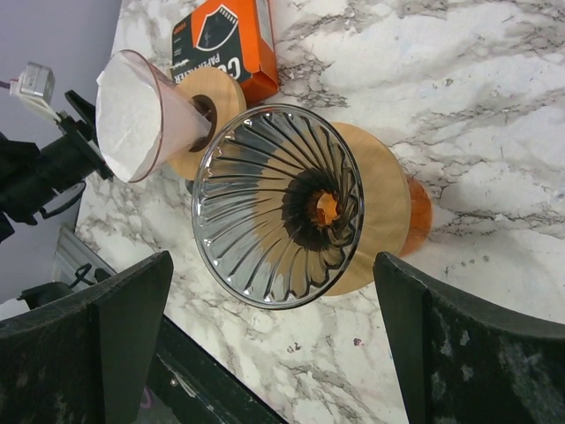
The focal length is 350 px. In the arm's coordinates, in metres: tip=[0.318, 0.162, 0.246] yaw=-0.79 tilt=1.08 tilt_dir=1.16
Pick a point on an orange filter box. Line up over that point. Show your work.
Orange filter box: at (226, 34)
Going straight down, the gripper lands at: (358, 254)
Error right in the image ~ -0.193 m
Error up in the image ~ 0.263 m
Image right, in the arm's axes = (cos(yaw), sin(yaw)) = (cos(-0.79), sin(-0.79)) = (0.704, -0.710)
Image up, in the arm's axes = (-sin(yaw), cos(yaw)) = (0.710, 0.704)
Move = error right * image right + error up * image up = -0.193 * (0.704, -0.710) + 0.263 * (0.710, 0.704) = (0.051, 0.322) m
New position = tip + move = (0.318, 0.162) + (0.051, 0.322) = (0.369, 0.484) m
Length of the move = sqrt(0.051**2 + 0.322**2) = 0.326 m
Already lined up (within 0.02 m)? 0.326 >= 0.02, so no
